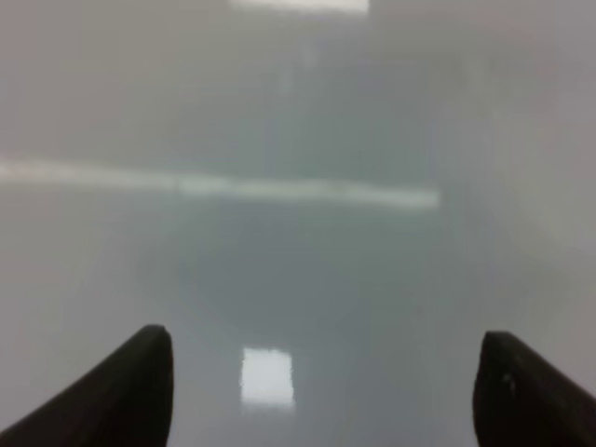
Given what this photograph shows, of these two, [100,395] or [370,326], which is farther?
[370,326]

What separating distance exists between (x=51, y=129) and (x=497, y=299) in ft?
0.692

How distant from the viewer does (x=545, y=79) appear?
24.3cm

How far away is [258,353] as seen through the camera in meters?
0.262

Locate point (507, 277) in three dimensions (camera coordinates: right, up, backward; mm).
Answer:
(94, -26, -254)

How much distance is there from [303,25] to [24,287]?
0.560 ft

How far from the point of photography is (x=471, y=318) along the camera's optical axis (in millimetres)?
258

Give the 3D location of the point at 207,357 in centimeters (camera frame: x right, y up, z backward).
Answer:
(-4.1, -6.3, -26.3)

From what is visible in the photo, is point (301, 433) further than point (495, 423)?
Yes

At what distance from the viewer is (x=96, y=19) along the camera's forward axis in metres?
0.243

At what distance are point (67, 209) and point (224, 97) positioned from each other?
0.284 ft

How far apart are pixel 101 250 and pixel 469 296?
167 millimetres

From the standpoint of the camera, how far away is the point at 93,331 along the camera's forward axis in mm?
262

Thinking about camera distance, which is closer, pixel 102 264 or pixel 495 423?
pixel 495 423

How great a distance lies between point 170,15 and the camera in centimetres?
24.2

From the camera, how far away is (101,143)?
9.82 inches

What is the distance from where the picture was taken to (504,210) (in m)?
0.250

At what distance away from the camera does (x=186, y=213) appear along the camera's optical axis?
25.3 centimetres

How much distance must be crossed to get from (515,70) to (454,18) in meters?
0.034

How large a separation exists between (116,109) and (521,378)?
0.670ft

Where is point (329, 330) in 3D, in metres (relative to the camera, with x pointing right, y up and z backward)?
(0.015, -0.050, -0.260)
